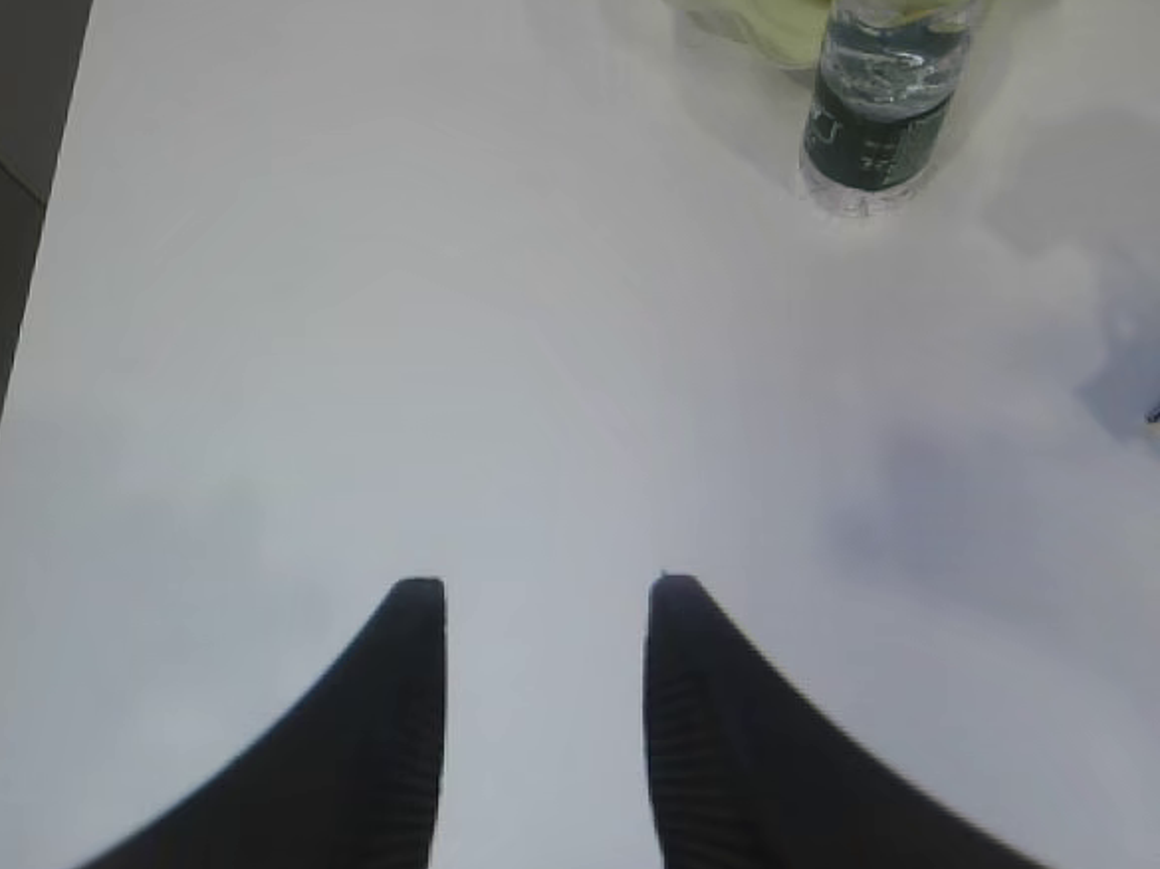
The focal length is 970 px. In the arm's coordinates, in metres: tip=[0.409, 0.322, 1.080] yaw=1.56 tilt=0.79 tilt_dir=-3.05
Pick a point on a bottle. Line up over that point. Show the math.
Bottle: pixel (907, 4)
Going straight down, the gripper lands at: (612, 772)
Error right in the picture ≈ 0.123 m
Error up in the picture ≈ 0.273 m
Picture right, in the arm's axes = (cos(yaw), sin(yaw)) = (cos(1.56), sin(1.56)) = (0.011, 1.000)
Picture up, in the arm's axes = (-sin(yaw), cos(yaw)) = (-1.000, 0.011)
Move = error right × picture right + error up × picture up = 0.123 × (0.011, 1.000) + 0.273 × (-1.000, 0.011) = (-0.272, 0.126) m
New position = tip + move = (0.409, 0.322) + (-0.272, 0.126) = (0.137, 0.448) m
Length of the move = √((-0.272)² + 0.126²) = 0.300 m
Lined up to begin with (within 0.02 m)? 0.300 ≥ 0.02, so no
